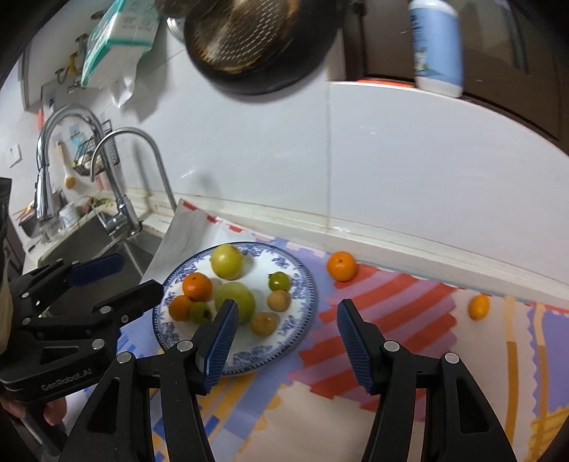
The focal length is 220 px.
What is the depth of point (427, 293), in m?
0.252
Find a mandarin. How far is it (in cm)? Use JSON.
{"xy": [341, 267], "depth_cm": 27.6}
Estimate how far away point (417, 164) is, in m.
0.208
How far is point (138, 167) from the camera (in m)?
0.485
